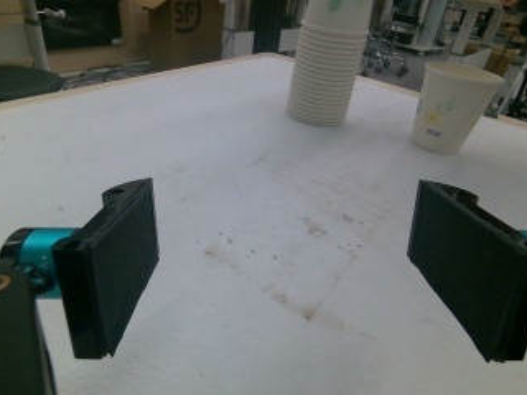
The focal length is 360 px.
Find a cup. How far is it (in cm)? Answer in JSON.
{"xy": [458, 86], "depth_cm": 33.7}
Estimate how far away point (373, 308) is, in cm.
19.6
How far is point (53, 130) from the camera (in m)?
0.33
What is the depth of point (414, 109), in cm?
50.7
